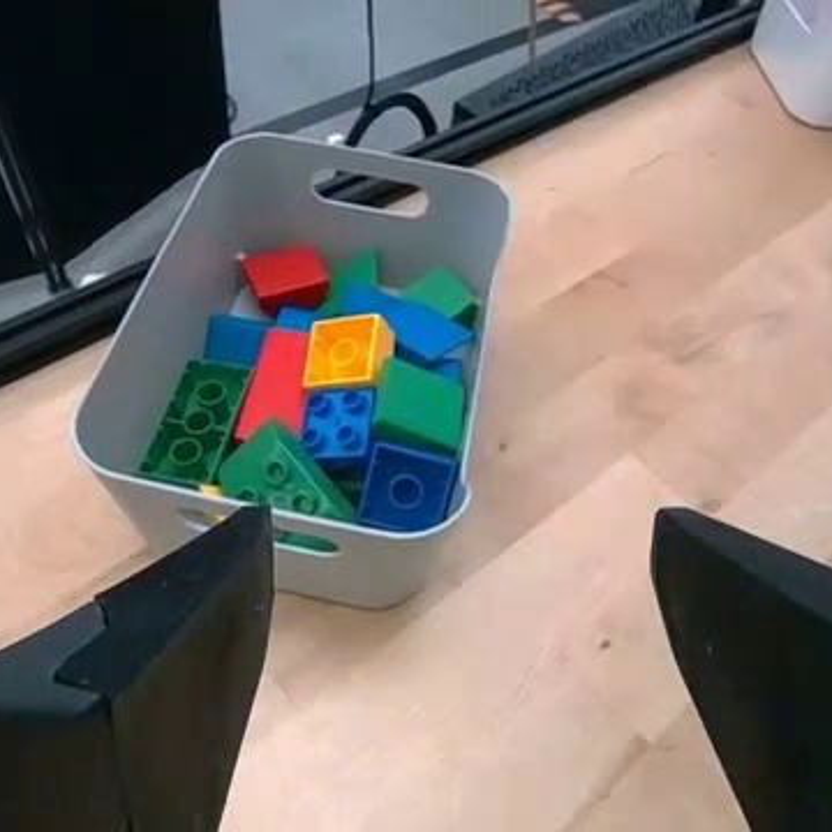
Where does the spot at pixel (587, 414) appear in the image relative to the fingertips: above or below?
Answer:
Above
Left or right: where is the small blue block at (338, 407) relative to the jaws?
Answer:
Left
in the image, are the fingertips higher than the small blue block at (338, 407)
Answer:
No
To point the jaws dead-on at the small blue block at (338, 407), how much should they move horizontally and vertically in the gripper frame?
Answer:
Left by 1.3 inches and down by 1.8 inches
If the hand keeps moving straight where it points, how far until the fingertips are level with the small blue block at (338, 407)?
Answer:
7.9 inches
